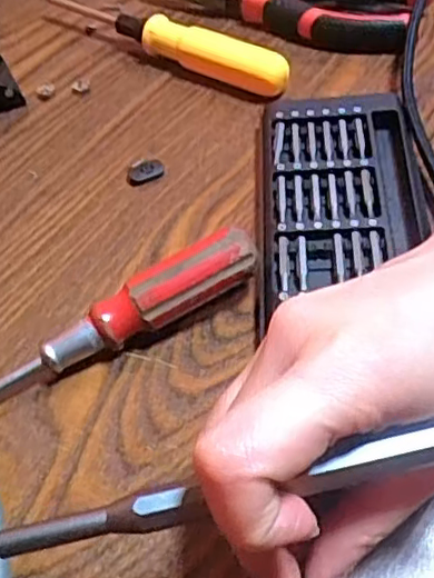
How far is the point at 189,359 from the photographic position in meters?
0.255

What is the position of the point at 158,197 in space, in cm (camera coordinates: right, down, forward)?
(-2.5, -4.0, 31.3)

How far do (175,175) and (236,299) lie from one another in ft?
0.264

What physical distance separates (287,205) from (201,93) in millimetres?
105

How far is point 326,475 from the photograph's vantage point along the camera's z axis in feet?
0.544

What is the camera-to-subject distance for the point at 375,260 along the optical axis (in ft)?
0.859

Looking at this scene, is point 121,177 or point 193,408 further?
point 121,177

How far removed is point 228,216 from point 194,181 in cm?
2.9

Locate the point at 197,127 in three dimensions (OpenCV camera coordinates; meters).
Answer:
(-0.009, -0.078, 0.342)

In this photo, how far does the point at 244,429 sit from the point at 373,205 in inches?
6.05

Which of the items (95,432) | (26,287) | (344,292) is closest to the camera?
(344,292)

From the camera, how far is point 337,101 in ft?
1.041

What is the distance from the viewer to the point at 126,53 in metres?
0.386

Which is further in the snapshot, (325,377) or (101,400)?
(101,400)

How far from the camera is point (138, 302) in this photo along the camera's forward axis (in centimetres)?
24.8

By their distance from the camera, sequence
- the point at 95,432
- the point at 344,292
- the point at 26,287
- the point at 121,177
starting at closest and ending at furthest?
the point at 344,292, the point at 95,432, the point at 26,287, the point at 121,177

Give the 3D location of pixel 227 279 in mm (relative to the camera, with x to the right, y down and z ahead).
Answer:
(4, -3, 256)

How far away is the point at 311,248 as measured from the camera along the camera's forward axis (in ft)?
0.888

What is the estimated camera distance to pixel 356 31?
362 millimetres

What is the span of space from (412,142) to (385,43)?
83 mm

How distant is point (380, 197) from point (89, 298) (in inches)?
4.86

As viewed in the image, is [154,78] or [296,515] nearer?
[296,515]

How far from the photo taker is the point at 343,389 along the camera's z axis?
154 millimetres
